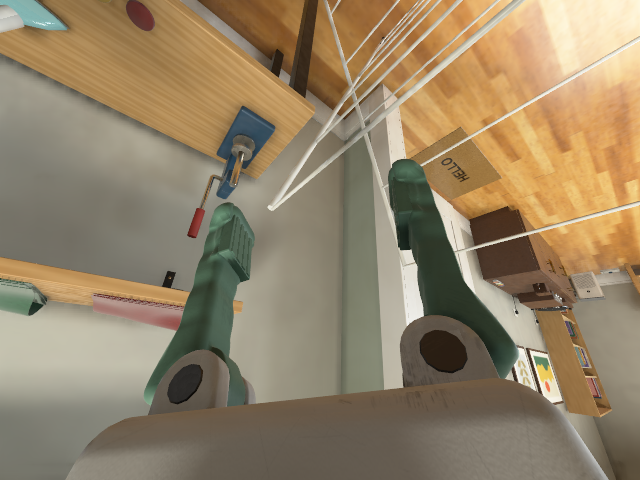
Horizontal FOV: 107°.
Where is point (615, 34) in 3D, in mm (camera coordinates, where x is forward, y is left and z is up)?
(1199, -1482, 1031)

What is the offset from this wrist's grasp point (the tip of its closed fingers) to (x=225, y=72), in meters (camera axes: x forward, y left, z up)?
(0.521, 0.257, 0.440)

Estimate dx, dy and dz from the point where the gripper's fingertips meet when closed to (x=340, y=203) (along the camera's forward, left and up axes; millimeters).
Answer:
(1269, -123, 195)

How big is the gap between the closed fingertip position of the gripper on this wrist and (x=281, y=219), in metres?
0.976

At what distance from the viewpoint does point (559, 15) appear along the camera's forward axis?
1.147 metres

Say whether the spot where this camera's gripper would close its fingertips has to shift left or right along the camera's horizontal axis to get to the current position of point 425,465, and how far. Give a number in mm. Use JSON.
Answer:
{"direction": "right", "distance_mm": 17}

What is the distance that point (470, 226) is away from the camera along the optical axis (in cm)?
273.2

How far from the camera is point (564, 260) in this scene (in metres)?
3.624

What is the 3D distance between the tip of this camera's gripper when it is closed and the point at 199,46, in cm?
72.9

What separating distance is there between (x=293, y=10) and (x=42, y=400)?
1698 mm

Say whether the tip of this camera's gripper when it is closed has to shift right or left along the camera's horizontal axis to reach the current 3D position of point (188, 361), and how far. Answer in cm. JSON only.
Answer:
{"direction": "left", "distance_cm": 3.4}

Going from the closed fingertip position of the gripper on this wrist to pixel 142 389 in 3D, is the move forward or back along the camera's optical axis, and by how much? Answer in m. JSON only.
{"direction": "forward", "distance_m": 0.492}

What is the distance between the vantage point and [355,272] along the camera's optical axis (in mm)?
1156

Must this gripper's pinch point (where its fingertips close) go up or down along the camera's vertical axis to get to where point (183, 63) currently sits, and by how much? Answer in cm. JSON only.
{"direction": "up", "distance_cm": 45.4}

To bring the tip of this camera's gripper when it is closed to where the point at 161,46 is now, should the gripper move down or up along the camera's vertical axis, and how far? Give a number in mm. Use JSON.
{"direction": "up", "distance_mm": 473}

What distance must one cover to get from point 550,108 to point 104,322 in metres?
2.499

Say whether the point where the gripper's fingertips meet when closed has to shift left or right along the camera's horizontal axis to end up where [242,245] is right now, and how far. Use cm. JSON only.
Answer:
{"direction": "left", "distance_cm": 3.7}

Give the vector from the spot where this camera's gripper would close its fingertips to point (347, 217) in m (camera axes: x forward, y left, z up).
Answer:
(1.212, -0.158, 0.108)

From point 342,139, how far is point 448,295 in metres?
1.723

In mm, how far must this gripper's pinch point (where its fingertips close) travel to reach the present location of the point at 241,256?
48
